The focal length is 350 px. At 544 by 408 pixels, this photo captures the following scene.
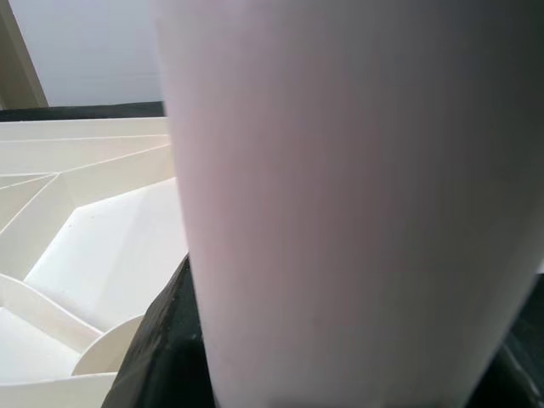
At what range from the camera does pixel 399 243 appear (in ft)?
0.163

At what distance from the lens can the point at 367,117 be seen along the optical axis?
4.3cm

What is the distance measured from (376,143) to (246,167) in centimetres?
1.8

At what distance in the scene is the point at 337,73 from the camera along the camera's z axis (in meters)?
0.042

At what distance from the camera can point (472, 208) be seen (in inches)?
1.90

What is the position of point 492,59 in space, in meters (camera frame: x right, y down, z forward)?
(0.026, -0.017, 0.041)

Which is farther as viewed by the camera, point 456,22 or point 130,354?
point 130,354

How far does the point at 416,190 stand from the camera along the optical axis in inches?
1.83

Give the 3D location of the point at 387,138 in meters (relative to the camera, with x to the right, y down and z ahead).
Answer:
(0.015, -0.008, 0.044)

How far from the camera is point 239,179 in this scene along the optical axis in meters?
0.050

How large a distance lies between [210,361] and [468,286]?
4.6 centimetres

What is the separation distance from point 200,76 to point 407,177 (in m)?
0.032

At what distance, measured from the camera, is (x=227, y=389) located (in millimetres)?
62

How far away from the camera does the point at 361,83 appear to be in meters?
0.042

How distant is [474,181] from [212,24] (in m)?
0.041

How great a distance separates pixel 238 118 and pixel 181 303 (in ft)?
0.122

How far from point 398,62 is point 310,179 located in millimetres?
18

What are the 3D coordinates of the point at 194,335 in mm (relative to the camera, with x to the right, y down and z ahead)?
(-14, 24, 61)

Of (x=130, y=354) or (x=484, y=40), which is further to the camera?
(x=130, y=354)

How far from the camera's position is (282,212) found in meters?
0.050
